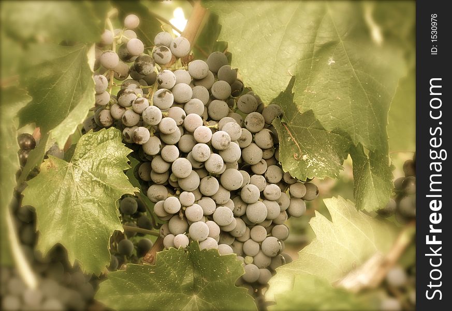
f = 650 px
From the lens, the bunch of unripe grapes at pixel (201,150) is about 16.4 in away.
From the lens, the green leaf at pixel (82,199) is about 16.5 in away.
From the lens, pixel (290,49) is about 15.4 in away.
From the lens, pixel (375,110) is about 15.2 in away.
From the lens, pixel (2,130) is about 12.2 in away.
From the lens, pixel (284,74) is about 15.6 in away.
